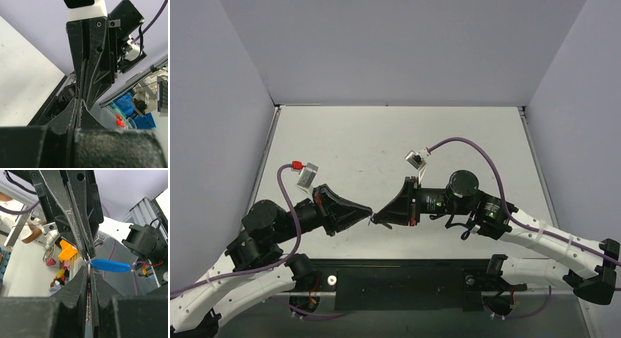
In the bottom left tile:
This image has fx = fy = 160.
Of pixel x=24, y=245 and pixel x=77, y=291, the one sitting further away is pixel x=24, y=245.
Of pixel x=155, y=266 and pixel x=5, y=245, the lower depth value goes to pixel x=155, y=266.
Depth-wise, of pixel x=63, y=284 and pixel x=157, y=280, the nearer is pixel x=157, y=280.
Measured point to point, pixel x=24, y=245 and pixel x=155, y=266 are 256.9 centimeters apart.
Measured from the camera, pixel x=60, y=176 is 15.7 centimeters away.
